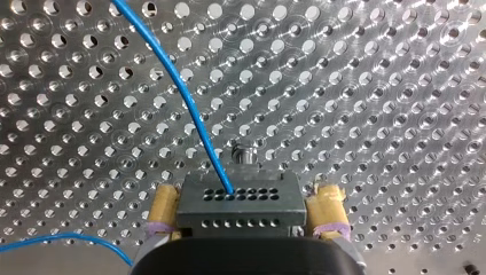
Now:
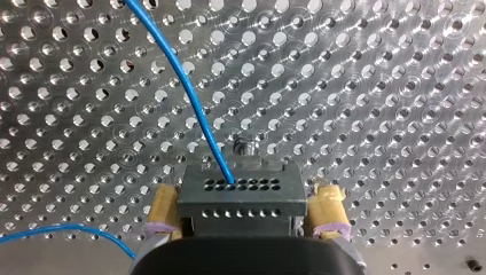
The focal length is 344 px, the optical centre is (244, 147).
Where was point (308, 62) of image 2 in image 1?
[306, 69]
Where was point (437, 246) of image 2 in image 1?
[434, 251]
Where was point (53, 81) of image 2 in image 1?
[52, 88]
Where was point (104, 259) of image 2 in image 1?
[103, 264]
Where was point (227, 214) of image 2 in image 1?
[226, 225]
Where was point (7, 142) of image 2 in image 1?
[6, 148]
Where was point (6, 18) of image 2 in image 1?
[5, 25]
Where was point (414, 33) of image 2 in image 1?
[411, 41]
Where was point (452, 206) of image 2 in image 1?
[449, 212]
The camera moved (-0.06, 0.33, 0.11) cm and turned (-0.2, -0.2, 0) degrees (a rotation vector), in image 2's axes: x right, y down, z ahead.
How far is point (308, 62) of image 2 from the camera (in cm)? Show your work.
Same point in image 1: (306, 69)
Lens distortion: small
Corrected for the turn = (306, 69) rotated by (0.2, 0.2, 0) degrees = (307, 68)
Parallax in y = 68 - 62 = 6 px, too small to triangulate
Depth ~ 22.9 cm
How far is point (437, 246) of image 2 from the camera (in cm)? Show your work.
Same point in image 1: (434, 251)
Lens distortion: small
Corrected for the turn = (434, 251) rotated by (0.2, 0.2, 0) degrees = (435, 250)
Parallax in y = 250 - 246 = 4 px, too small to triangulate
Depth ~ 30.6 cm
